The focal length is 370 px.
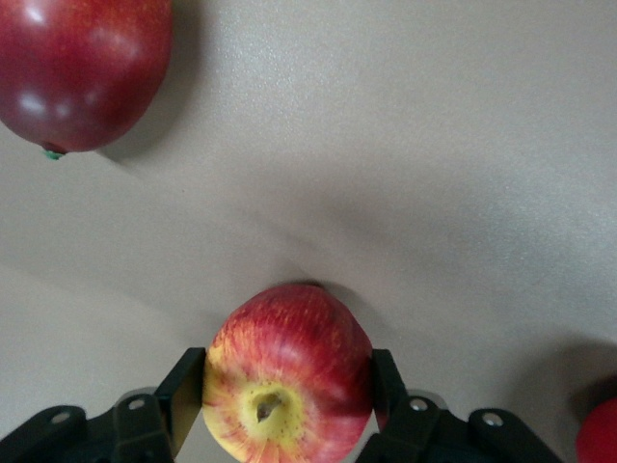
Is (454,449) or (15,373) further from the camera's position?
(15,373)

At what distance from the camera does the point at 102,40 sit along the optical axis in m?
0.12

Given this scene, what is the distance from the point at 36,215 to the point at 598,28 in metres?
0.28

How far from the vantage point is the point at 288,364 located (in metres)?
0.14

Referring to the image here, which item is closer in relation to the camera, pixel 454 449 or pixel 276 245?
pixel 454 449

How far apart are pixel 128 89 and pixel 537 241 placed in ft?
0.62

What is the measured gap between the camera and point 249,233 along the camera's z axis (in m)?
0.19

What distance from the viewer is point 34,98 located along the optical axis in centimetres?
12.7

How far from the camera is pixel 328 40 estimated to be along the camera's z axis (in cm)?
16.2

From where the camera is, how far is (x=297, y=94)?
0.554ft

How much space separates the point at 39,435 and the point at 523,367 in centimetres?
20.6

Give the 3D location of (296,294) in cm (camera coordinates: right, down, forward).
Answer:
(-0.7, 2.5, 16.1)

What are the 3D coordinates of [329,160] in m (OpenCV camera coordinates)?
(0.008, -0.035, 0.175)

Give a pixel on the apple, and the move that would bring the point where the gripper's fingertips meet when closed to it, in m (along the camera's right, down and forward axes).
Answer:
(287, 370), offset (0.002, -0.013, -0.029)

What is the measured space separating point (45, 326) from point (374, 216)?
0.634 feet

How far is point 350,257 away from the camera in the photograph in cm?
18.6

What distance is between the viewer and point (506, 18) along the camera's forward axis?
0.15 meters

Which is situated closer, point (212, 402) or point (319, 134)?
point (212, 402)
